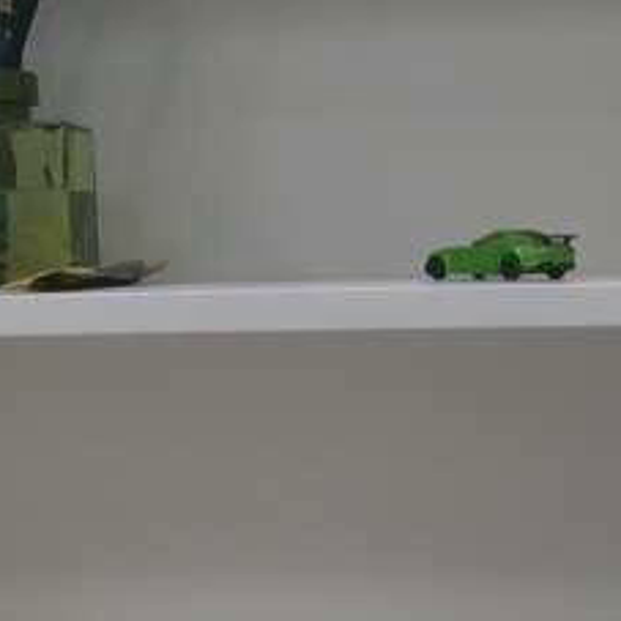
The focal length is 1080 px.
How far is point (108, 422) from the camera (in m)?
0.735
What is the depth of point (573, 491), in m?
0.714
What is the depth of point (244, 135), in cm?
69.3
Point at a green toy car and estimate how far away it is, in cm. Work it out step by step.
Location: (515, 255)
Edges: (433, 255), (575, 255)
Apparent size = 575 - 433 = 142 px
Real size ~ 7.4 cm
Distance = focal length * real size / apparent size = 1080 * 7.4 / 142 = 56.3 cm
